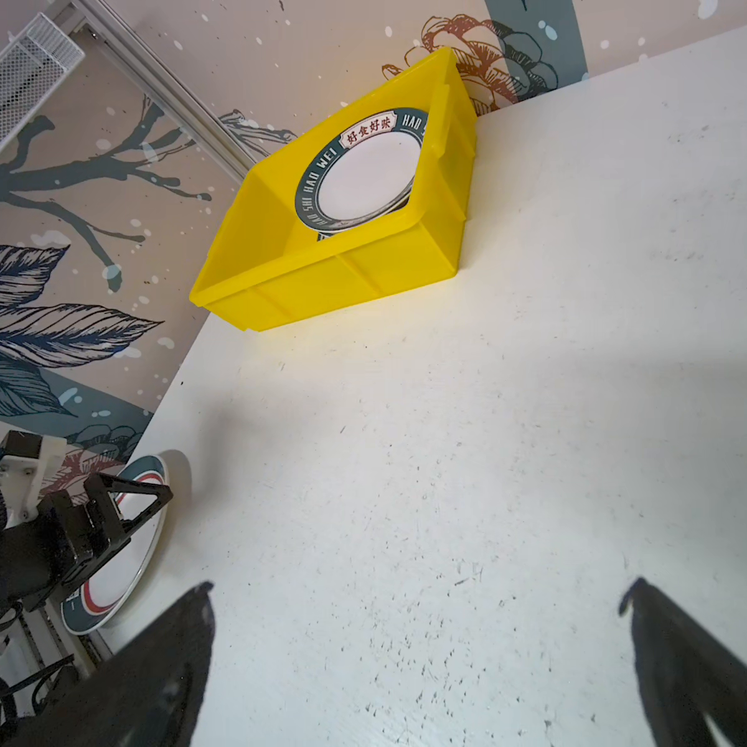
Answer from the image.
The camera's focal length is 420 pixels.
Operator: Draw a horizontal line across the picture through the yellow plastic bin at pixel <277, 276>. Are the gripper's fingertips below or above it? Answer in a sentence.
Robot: In the picture, the gripper's fingertips are below the yellow plastic bin at pixel <277, 276>.
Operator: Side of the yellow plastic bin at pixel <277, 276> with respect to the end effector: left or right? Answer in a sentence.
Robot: In the photo, the yellow plastic bin at pixel <277, 276> is found to the left of the gripper.
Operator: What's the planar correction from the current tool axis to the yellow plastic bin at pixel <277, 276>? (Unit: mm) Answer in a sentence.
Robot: Aligning the claw with the yellow plastic bin at pixel <277, 276> in the gripper's own frame takes 154 mm left and 36 mm down.
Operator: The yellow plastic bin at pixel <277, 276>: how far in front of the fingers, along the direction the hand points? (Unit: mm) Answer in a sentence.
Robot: Counting only the direction the gripper points, the yellow plastic bin at pixel <277, 276> is ahead of the jaw tips by 393 mm.
